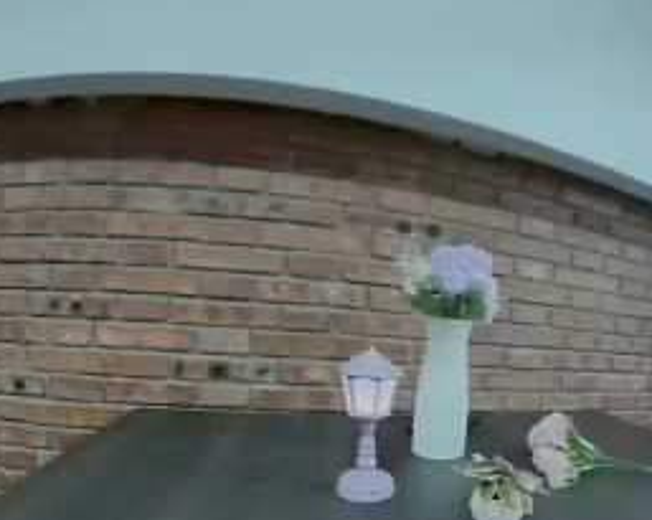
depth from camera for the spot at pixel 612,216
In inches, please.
35.8 inches

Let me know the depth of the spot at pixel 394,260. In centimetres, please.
89.1 centimetres

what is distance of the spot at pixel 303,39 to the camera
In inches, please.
32.1 inches

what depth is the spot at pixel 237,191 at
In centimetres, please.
91.2 centimetres

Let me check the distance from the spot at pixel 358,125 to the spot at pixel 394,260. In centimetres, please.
32.9 centimetres

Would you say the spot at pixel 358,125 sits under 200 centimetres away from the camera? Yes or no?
Yes

